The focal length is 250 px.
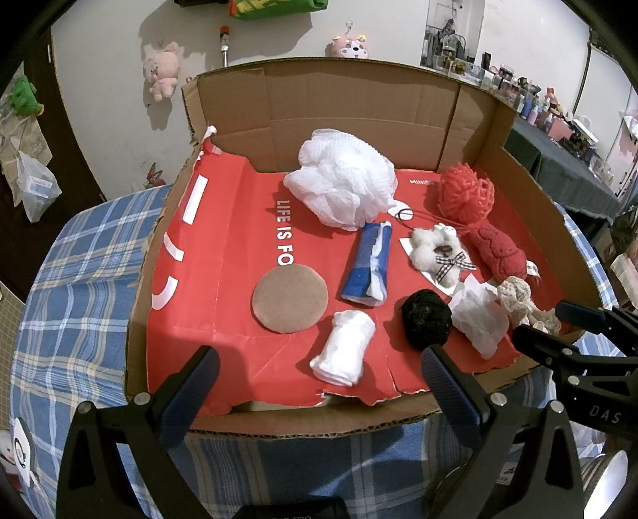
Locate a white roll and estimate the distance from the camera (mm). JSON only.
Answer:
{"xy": [345, 347], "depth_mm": 141}

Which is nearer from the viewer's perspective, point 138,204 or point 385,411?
point 385,411

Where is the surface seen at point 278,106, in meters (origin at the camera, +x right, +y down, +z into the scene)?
(-0.042, -0.175, 0.204)

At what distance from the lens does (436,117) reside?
0.220 m

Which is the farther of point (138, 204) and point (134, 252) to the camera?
point (138, 204)

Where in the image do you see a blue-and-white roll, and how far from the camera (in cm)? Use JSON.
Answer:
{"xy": [369, 264], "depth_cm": 17.8}

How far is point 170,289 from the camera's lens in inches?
5.76

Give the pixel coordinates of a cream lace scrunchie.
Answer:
(518, 300)

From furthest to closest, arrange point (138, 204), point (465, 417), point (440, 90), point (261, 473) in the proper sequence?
point (138, 204) > point (440, 90) > point (261, 473) > point (465, 417)

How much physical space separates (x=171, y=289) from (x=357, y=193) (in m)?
0.154

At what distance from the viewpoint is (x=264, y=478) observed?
4.42 inches

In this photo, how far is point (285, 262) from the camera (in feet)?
0.661

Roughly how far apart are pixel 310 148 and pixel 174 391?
0.628 feet

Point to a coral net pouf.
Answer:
(465, 192)

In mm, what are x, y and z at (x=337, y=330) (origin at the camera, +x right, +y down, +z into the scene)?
(11, 33, 148)

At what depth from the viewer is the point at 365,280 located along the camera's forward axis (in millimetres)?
172

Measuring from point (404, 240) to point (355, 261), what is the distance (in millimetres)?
62

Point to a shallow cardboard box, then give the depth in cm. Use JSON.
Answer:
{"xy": [359, 96], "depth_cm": 20.2}

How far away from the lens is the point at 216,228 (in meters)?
0.190

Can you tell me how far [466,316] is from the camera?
164mm

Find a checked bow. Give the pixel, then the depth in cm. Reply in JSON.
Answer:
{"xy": [446, 267], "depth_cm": 18.7}

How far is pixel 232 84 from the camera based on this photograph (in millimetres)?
173

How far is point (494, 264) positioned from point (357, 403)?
0.575 feet
